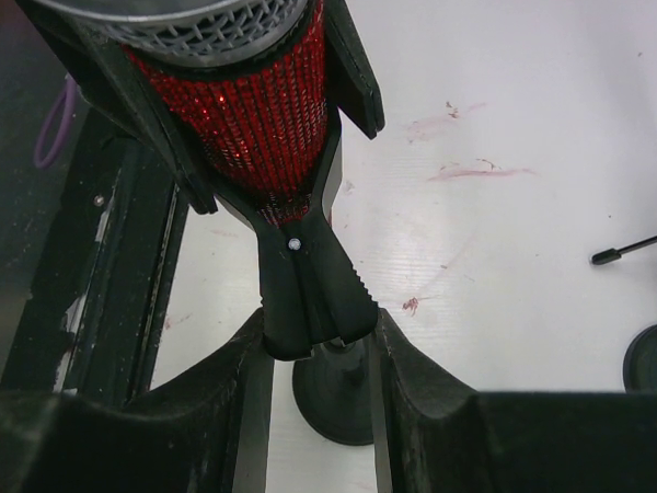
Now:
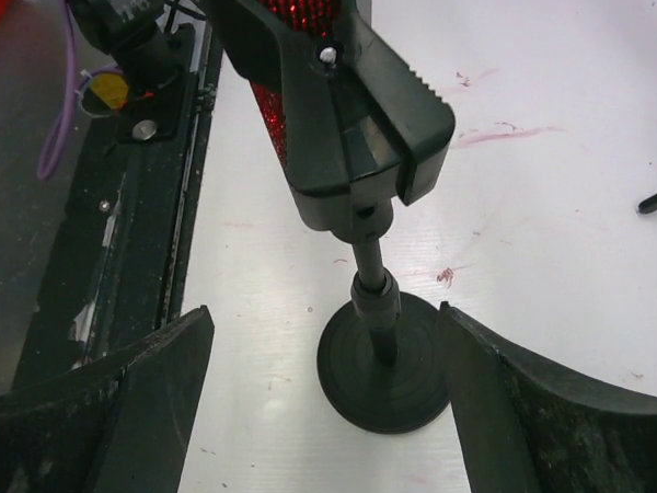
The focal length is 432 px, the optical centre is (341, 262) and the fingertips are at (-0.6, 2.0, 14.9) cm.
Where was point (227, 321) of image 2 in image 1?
[209, 326]
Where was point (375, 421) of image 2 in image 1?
[337, 433]
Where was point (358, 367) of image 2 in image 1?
[328, 386]
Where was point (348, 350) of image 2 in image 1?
[320, 370]
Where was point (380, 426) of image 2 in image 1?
[341, 439]
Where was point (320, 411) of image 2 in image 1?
[292, 420]
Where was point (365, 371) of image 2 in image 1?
[334, 391]
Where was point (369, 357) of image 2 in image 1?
[339, 378]
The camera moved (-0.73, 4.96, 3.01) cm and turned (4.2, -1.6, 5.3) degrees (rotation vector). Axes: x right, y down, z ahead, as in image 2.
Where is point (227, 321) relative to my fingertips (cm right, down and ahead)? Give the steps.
In image 1: (209, 326)
Lens distortion: small
Corrected for the turn = (209, 326) rotated by (-4.2, 1.6, -5.3) degrees = (228, 370)
Shift in y = 370 - 321 = 49 px
Pixels from centre = 370 - 262 = 108 px
Depth = (focal length * move down - pixels from centre * move ahead) / shift = (432 * 4.96 - 108 * 3.01) / 49 = (2142.72 - 325.08) / 49 = 1817.64 / 49 = 37.1 cm
Right of the camera = (x - centre x) * depth / focal length = (227 - 341) * 37.1 / 432 = -9.8 cm
Down from the camera = (y - centre y) * depth / focal length = (321 - 262) * 37.1 / 432 = 5.1 cm
Offset = (right, down, depth) - fingertips = (-9.8, 5.1, 37.1) - (-0.6, 2.0, 14.9) = (-9.2, 3.1, 22.2) cm
Is that point where the fingertips would close? no
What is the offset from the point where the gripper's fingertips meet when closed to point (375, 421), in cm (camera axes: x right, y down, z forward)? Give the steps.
In image 1: (337, 433)
Lens distortion: small
Corrected for the turn = (337, 433) rotated by (-4.2, 1.6, -5.3) degrees = (367, 470)
Shift in y = 470 - 421 = 49 px
Pixels from centre = 470 - 262 = 208 px
Depth = (focal length * move down - pixels from centre * move ahead) / shift = (432 * 4.96 - 208 * 3.01) / 49 = (2142.72 - 626.08) / 49 = 1516.64 / 49 = 31.0 cm
Right of the camera = (x - centre x) * depth / focal length = (375 - 341) * 31.0 / 432 = 2.4 cm
Down from the camera = (y - centre y) * depth / focal length = (421 - 262) * 31.0 / 432 = 11.4 cm
Offset = (right, down, depth) - fingertips = (2.4, 11.4, 31.0) - (-0.6, 2.0, 14.9) = (3.0, 9.4, 16.1) cm
Is that point where the fingertips would close? no
